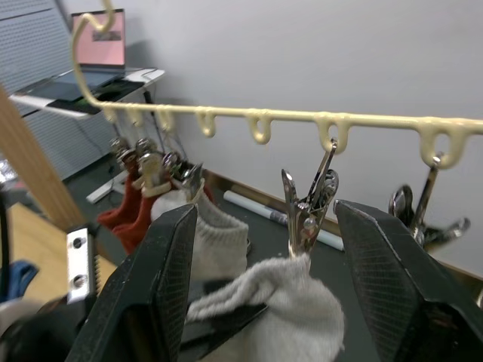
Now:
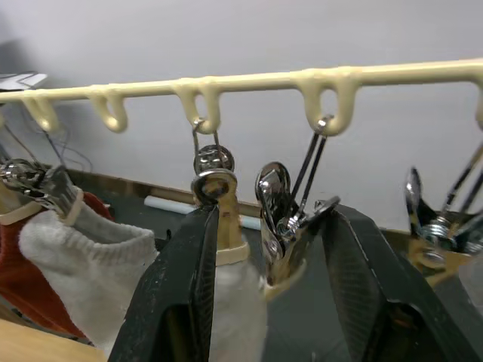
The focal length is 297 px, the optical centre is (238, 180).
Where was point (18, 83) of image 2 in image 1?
[142, 76]
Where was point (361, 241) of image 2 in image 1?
on the gripper
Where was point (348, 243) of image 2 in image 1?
on the gripper
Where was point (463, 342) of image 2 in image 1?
on the gripper
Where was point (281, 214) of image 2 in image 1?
on the gripper
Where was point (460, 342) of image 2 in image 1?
on the gripper
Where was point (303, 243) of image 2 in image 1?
on the gripper
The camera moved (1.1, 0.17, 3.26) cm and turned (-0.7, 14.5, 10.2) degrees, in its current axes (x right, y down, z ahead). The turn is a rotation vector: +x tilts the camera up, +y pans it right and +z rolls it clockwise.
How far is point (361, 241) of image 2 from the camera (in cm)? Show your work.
Match in image 1: it moves with the camera, so can't triangulate
Depth by eye ≈ 7.2 cm
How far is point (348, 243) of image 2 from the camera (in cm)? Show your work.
Match in image 1: it moves with the camera, so can't triangulate
Depth by eye ≈ 7.8 cm
